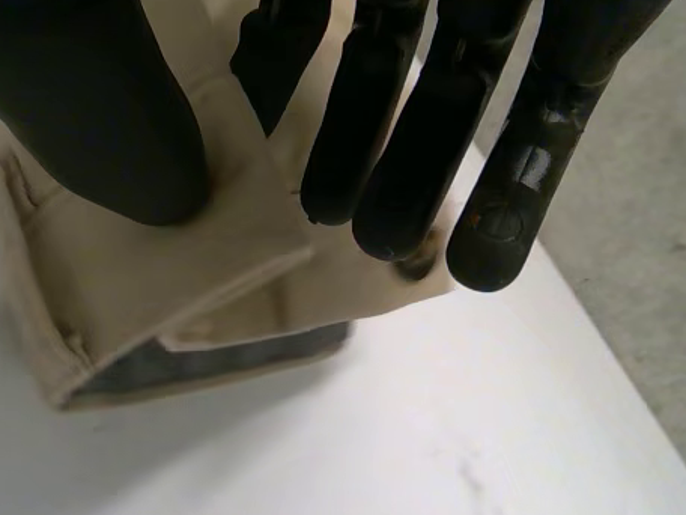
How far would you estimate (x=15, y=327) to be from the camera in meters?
0.168

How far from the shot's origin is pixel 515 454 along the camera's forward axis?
13.81 inches

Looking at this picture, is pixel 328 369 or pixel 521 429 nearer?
pixel 328 369

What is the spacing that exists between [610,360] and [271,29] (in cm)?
58.0

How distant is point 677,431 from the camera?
0.619 metres

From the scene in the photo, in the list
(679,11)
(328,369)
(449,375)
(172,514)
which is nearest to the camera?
(172,514)

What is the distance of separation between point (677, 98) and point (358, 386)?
465 millimetres

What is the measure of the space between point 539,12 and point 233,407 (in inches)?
21.46

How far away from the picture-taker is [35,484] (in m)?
0.150

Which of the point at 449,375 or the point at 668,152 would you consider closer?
the point at 449,375

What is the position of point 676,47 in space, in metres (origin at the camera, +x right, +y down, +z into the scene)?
(0.301, -0.190, 0.558)

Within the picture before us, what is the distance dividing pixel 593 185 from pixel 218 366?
50.6 centimetres

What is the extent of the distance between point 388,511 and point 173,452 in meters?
0.105

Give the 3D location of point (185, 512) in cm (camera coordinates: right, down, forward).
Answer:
(-4.9, 7.9, 17.8)

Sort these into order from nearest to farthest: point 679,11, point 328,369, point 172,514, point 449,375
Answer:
point 172,514, point 328,369, point 449,375, point 679,11

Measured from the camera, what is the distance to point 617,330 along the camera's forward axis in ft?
2.063

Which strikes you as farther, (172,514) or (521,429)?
(521,429)

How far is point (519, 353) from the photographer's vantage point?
0.436 metres

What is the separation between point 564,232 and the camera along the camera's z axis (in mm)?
636

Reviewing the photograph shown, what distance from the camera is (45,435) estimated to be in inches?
6.25

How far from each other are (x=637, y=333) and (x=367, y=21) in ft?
1.917

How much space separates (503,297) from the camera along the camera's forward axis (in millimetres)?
473

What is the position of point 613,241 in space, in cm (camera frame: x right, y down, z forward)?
(27.2, -1.6, 61.5)
